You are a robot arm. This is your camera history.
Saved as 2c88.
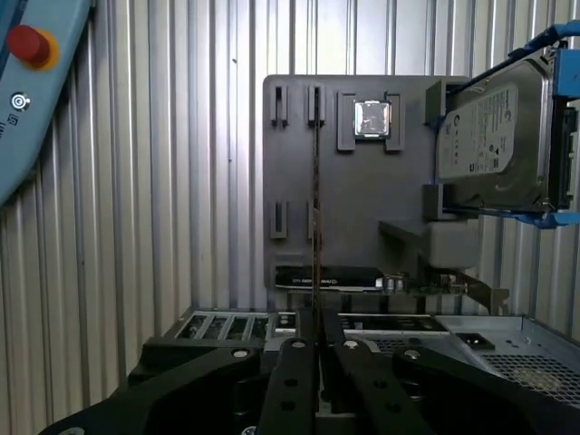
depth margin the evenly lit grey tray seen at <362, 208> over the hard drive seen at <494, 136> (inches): 4.0
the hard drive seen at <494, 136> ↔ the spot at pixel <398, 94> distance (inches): 4.4
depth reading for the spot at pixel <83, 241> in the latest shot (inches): 14.4
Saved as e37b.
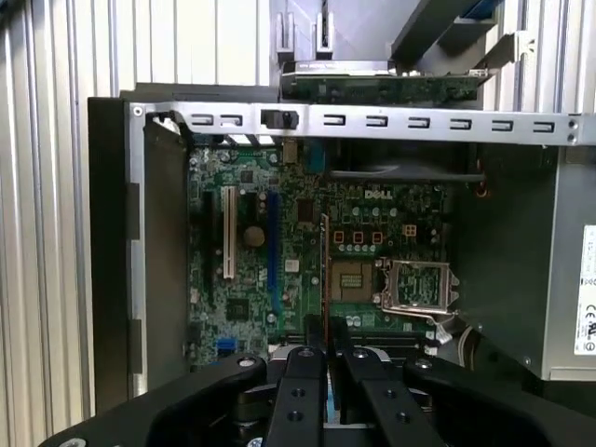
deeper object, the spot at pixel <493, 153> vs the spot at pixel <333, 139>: spot at pixel <493, 153>
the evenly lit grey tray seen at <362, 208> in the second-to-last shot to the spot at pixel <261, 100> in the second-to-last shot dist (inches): 5.8
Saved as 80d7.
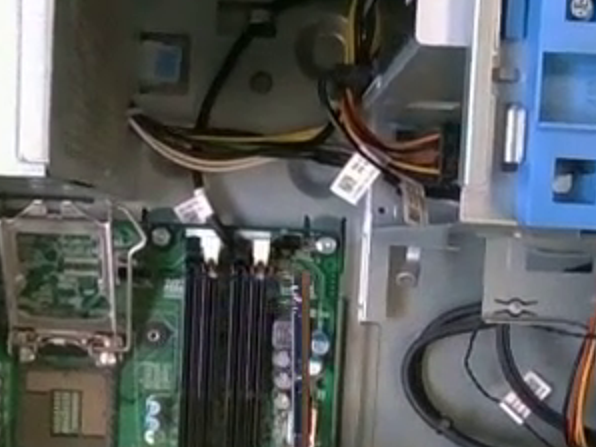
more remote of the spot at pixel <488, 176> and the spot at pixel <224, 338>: spot at pixel <224, 338>
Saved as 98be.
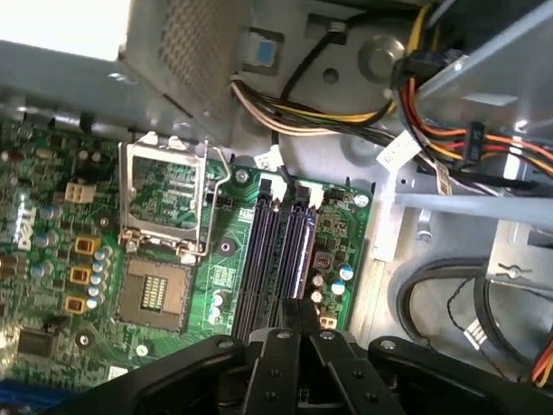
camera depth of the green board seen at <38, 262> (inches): 8.5
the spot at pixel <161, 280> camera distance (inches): 8.5
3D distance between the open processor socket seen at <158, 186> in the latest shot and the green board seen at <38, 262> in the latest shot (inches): 3.5
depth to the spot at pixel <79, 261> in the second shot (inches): 14.5
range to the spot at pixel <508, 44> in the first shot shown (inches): 13.8
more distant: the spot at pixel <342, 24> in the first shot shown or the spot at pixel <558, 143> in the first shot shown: spot at pixel <342, 24> in the first shot shown
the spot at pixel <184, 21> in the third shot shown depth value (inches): 14.0
